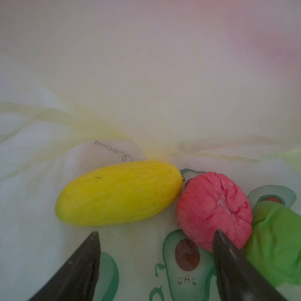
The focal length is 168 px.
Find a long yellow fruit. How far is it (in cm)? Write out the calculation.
Pixel: (118, 192)
Edge pixels: (55, 205), (183, 183)
Size in the image = sqrt((183 - 55)^2 + (205 - 183)^2) = 130 px
Real size ≈ 12.7 cm
Distance = focal length * real size / size in the image = 168 * 12.7 / 130 = 16.4 cm
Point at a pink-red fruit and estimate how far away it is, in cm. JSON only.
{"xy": [214, 208], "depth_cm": 15.7}
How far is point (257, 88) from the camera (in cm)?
32.4
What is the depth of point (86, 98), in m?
0.26
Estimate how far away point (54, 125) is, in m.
0.23
